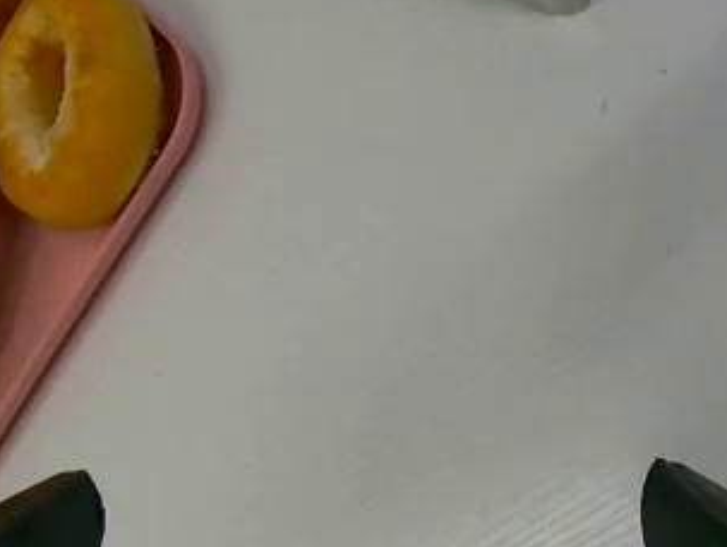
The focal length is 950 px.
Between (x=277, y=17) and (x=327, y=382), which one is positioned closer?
(x=327, y=382)

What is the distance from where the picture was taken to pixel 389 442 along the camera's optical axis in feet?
0.999

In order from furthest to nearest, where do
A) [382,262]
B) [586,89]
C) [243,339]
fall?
[243,339] → [382,262] → [586,89]

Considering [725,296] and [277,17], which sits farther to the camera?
[277,17]

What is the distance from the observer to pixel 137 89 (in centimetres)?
35.9

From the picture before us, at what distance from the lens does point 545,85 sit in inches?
11.78

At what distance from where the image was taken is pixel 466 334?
29.8cm

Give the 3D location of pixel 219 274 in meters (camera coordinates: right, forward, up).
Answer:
(-0.053, 0.355, -0.001)

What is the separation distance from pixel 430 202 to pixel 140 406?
0.140 metres

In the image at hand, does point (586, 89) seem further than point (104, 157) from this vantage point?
No

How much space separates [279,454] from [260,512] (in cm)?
2.1

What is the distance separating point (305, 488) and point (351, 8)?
0.554 feet

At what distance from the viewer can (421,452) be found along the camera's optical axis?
29.8 cm

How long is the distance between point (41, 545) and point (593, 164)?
0.681 ft

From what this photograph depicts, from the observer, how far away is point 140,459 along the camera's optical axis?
0.360 metres

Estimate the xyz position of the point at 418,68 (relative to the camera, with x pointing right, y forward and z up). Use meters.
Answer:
(0.019, 0.326, 0.068)

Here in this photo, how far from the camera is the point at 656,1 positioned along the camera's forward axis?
11.22 inches

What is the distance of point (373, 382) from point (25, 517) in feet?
0.646

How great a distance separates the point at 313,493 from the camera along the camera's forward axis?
0.317 meters

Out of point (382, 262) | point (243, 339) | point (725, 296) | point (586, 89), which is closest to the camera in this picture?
point (725, 296)

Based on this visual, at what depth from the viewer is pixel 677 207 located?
27.0cm

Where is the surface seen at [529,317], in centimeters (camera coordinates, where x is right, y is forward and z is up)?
(5.0, 28.7, -1.4)

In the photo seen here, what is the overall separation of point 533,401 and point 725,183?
3.26 inches
